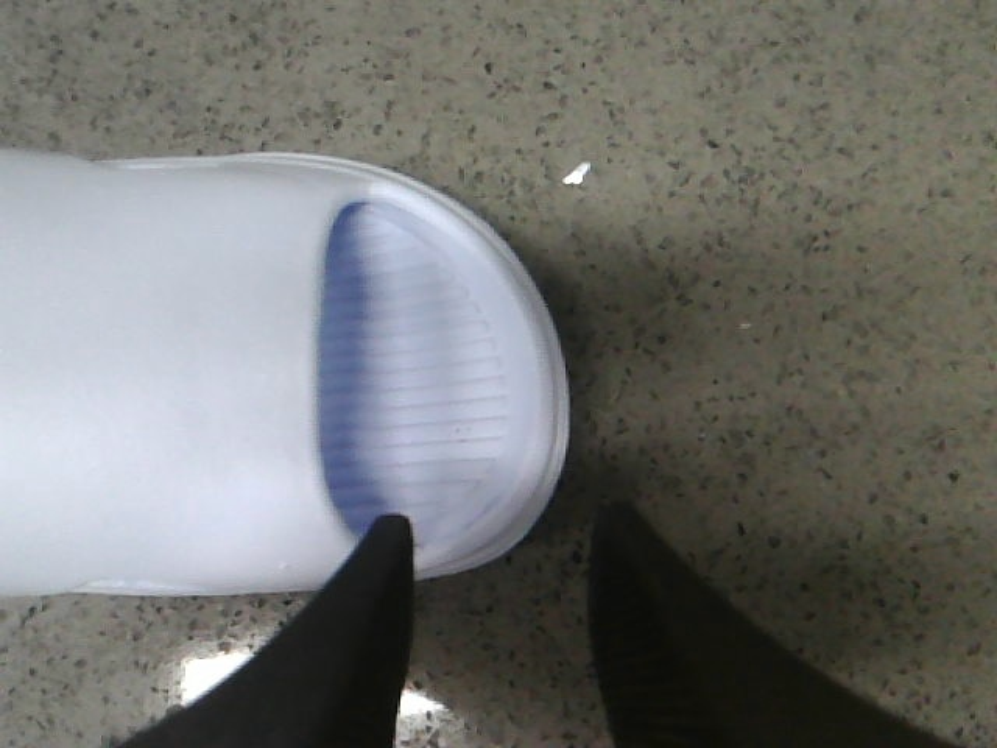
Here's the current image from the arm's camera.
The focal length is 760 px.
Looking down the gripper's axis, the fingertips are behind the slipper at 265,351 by 3.6 centimetres.
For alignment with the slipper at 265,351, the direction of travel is left.
